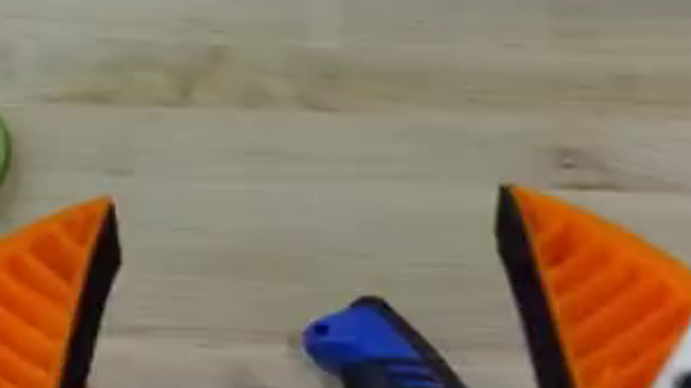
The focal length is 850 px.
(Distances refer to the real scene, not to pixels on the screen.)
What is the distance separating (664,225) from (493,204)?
89 mm

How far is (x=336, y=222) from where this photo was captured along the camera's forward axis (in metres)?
0.448

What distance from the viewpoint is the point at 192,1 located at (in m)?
0.518

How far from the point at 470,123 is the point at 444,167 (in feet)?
0.110

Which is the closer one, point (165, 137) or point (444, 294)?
point (444, 294)

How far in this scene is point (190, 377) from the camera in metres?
0.406

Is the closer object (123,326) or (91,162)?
(123,326)

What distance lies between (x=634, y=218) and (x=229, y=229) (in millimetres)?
213

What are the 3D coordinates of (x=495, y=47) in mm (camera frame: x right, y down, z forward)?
(89, -88, 507)

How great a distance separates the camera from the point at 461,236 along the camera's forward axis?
44.7 centimetres

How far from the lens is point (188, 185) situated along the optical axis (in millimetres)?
456

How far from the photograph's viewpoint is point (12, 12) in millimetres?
509

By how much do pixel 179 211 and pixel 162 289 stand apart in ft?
0.147

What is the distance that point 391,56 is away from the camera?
0.502 m

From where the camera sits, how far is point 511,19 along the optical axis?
51.9 cm

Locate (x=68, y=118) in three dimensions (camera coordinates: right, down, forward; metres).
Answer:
(-0.159, -0.043, 0.473)

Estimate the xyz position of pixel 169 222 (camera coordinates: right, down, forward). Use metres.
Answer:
(-0.093, 0.015, 0.445)

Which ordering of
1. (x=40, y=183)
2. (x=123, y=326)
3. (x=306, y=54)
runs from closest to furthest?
1. (x=123, y=326)
2. (x=40, y=183)
3. (x=306, y=54)

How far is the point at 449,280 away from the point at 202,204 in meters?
0.136

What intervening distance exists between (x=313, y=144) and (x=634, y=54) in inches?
7.88

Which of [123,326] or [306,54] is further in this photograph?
[306,54]

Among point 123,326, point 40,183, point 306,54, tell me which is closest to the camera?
point 123,326

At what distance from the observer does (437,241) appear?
44.5 centimetres
